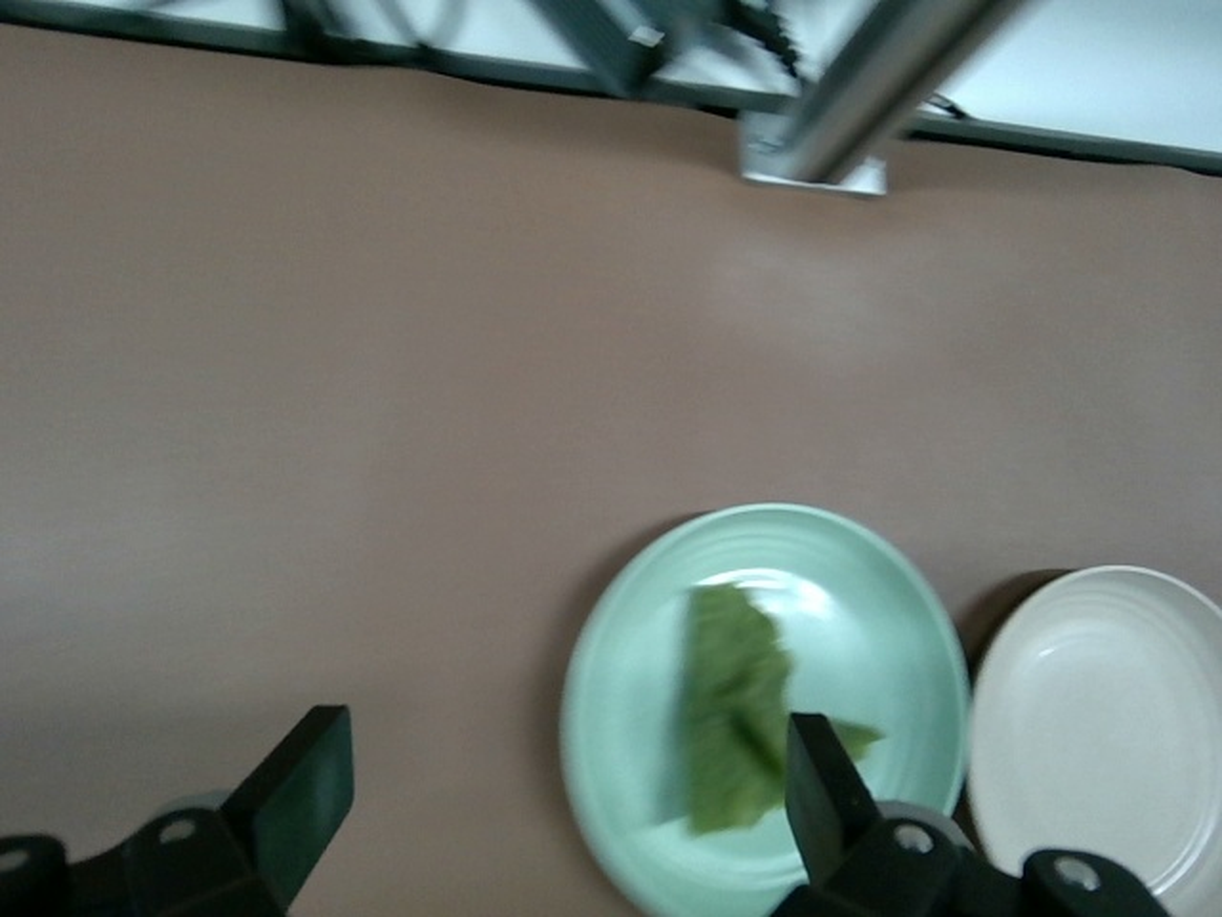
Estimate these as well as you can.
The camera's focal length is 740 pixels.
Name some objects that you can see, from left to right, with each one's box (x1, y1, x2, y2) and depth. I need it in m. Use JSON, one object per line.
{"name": "light green plate", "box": [561, 504, 968, 917], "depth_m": 0.377}
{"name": "green lettuce leaf", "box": [680, 585, 882, 835], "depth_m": 0.350}
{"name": "white plate", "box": [968, 567, 1222, 917], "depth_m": 0.404}

